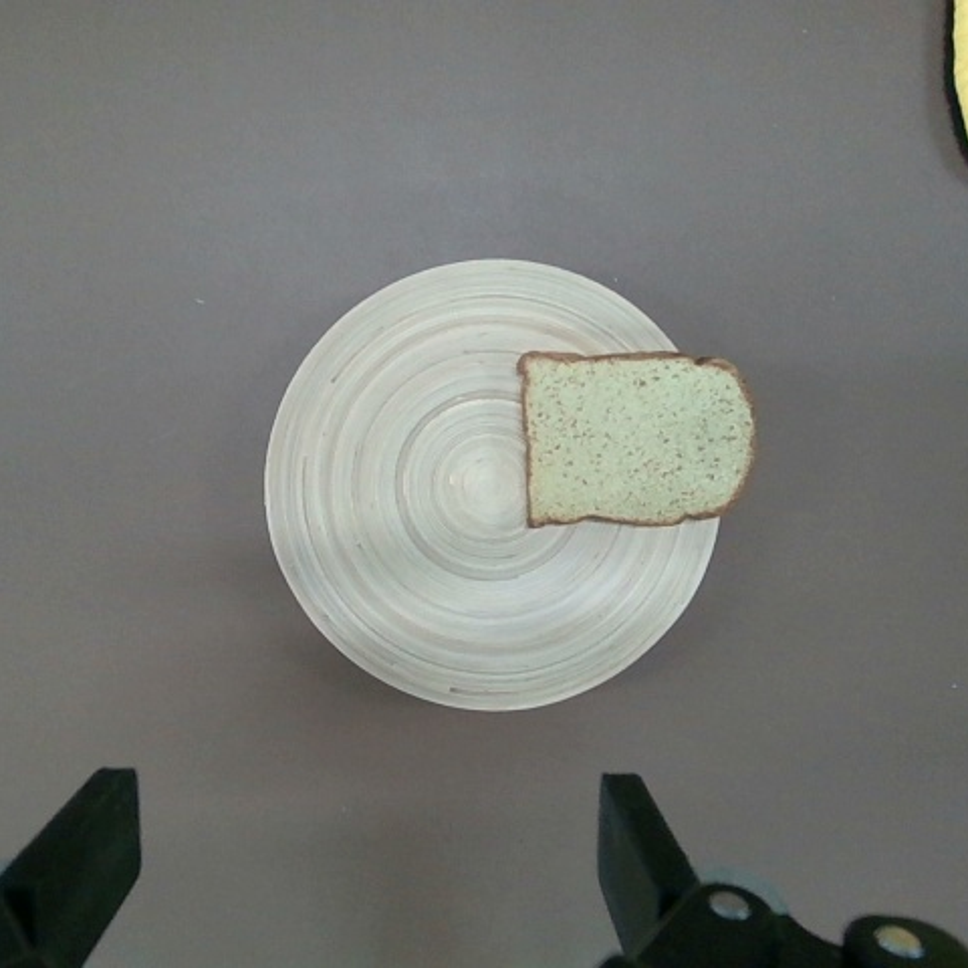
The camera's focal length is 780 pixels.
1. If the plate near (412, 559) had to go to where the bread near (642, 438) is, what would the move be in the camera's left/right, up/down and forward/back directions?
Right by 14cm, up by 8cm and back by 6cm.
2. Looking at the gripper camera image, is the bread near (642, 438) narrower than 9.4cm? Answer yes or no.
No.
